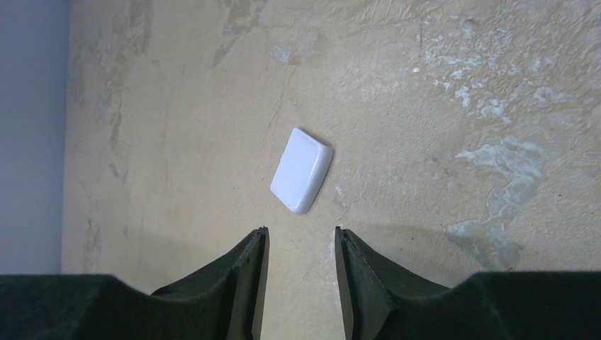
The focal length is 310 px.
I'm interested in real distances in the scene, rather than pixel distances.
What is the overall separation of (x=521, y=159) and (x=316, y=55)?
0.131m

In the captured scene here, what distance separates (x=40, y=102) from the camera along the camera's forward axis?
0.602 metres

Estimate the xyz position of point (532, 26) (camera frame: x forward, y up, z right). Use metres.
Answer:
(0.126, 0.061, 0.094)

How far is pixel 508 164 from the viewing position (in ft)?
0.430

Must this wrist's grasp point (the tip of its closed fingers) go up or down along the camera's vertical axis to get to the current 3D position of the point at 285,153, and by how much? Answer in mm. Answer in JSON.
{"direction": "up", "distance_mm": 40}

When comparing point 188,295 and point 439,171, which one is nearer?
point 188,295

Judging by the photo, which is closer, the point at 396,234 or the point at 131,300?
the point at 131,300

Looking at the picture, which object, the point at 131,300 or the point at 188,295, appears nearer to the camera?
the point at 131,300

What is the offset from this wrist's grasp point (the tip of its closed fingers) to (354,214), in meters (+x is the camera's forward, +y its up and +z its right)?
(0.031, 0.002, 0.030)

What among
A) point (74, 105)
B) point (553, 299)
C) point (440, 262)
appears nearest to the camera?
point (553, 299)

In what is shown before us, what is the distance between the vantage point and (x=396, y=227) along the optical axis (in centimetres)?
16.3

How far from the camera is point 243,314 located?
0.085 metres

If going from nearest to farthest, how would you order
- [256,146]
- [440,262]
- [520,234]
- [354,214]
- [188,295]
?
[188,295] < [520,234] < [440,262] < [354,214] < [256,146]

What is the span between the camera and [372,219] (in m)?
0.172

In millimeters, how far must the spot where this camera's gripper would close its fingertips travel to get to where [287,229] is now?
68

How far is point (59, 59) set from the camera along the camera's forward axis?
2.029ft

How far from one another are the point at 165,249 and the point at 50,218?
0.474 m

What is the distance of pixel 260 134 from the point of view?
0.234m

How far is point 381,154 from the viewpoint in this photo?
0.555 ft

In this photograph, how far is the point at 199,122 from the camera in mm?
289

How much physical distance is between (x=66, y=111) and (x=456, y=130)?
0.735m

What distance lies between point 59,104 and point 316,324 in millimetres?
708

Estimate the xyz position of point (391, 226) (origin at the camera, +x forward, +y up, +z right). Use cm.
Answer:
(16.5, -2.8, 4.6)

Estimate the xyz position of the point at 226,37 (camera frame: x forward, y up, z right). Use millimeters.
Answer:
(264, 118, -69)

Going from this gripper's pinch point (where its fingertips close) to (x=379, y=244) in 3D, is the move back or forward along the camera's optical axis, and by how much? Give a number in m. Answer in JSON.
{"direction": "forward", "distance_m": 0.021}

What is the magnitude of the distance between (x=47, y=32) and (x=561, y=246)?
842mm

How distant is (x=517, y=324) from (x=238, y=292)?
0.208 ft
